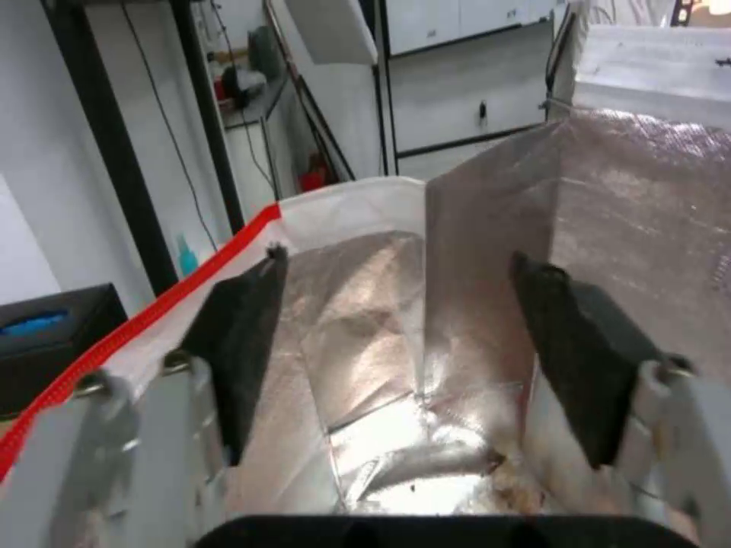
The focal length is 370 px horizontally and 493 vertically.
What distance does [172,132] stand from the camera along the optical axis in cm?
107.4

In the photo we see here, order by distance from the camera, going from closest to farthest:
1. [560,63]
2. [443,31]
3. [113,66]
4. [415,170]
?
[113,66] → [560,63] → [443,31] → [415,170]

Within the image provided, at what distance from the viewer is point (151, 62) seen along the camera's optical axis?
3.293ft

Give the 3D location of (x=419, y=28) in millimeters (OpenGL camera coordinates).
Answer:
(341, 1223, -2392)

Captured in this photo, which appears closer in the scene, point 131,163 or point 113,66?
point 131,163

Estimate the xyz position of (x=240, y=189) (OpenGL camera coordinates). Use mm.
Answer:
(-552, 295, -1623)

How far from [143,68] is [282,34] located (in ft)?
5.399

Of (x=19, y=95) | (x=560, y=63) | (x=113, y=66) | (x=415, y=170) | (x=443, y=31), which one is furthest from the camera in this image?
(x=415, y=170)

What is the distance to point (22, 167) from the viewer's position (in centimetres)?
60.2

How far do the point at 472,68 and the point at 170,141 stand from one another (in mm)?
2254

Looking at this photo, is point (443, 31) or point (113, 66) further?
point (443, 31)

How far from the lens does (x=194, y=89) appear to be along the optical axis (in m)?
1.147

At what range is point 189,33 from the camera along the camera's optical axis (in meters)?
1.081

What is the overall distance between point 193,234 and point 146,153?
10.13 inches

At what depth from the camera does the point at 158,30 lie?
3.443 ft

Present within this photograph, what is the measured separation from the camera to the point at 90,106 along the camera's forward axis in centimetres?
62.7

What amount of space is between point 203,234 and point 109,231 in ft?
1.470

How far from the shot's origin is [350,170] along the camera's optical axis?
2.881 metres

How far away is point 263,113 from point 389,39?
1.109m

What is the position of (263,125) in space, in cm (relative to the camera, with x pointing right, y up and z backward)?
(-46.2, 52.0, -166.8)

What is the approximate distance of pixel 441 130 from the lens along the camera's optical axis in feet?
9.322

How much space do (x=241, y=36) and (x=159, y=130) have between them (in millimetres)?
1491

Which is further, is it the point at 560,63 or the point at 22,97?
the point at 560,63
